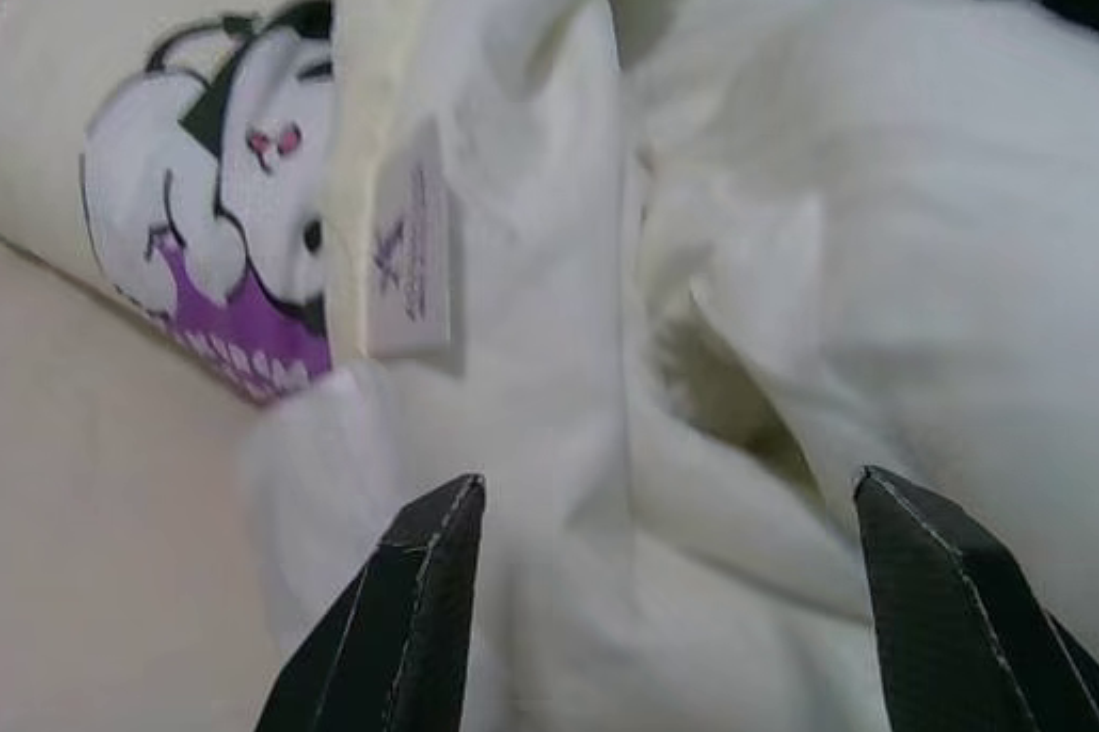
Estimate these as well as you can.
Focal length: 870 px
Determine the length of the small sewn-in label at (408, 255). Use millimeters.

43 millimeters

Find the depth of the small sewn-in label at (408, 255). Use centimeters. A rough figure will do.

18 centimeters

